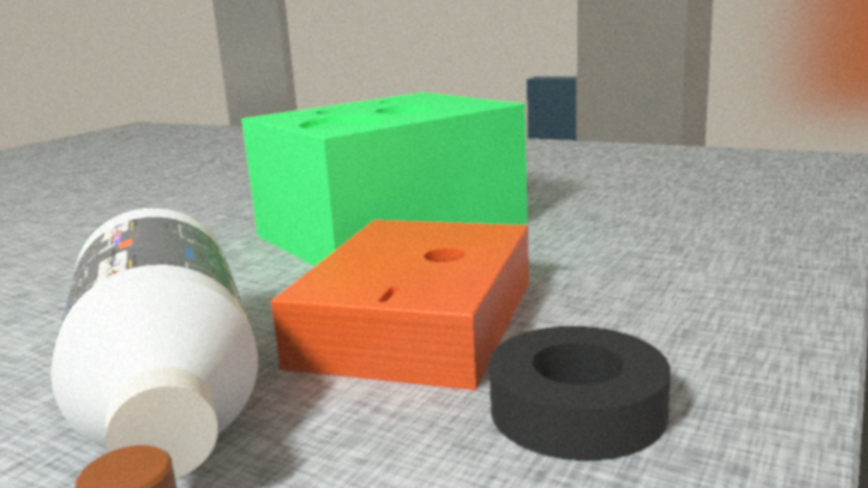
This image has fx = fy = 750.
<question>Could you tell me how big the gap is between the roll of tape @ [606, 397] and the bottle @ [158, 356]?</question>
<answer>around 8.1 cm</answer>
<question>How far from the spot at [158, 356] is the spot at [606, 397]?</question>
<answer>around 14.1 cm</answer>
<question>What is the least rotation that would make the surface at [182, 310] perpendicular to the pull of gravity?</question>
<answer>around 42 deg</answer>
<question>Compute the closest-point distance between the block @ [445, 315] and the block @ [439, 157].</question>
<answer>around 1.0 cm</answer>
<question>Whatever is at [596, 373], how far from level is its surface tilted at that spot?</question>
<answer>around 90 deg</answer>
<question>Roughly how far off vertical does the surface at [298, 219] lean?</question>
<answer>around 0 deg</answer>
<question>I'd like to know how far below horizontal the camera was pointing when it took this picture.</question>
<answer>around 18 deg</answer>
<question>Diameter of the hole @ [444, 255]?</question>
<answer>around 2.0 cm</answer>
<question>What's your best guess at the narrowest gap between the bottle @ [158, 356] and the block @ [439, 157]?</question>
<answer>around 7.4 cm</answer>
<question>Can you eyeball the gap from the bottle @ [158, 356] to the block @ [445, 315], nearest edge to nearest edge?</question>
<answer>around 1.2 cm</answer>
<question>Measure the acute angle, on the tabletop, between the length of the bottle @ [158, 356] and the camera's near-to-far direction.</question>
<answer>around 20 deg</answer>
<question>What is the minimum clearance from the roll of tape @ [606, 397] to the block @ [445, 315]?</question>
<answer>around 0.8 cm</answer>
